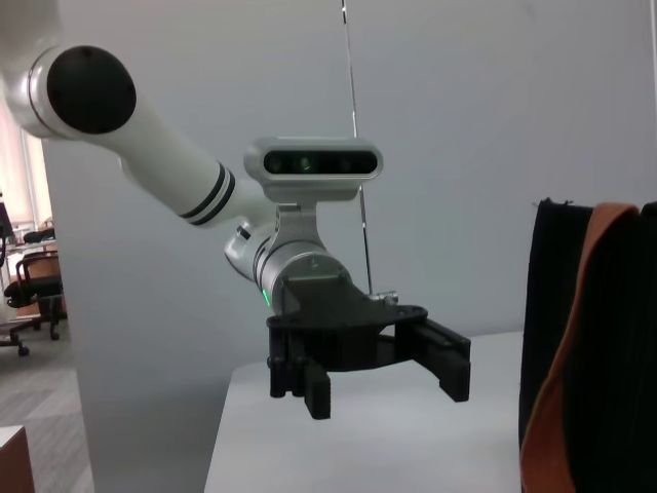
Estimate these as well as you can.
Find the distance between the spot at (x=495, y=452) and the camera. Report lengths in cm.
Roughly 50.3 centimeters.
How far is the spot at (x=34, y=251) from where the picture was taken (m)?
Roughly 4.261 meters.
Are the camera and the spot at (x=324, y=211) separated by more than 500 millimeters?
Yes.
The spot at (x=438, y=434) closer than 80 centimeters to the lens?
Yes.
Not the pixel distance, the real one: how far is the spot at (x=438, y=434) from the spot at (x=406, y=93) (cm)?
Roughly 45.1 centimeters.
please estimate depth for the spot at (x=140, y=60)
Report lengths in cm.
Roughly 77.5 centimeters.
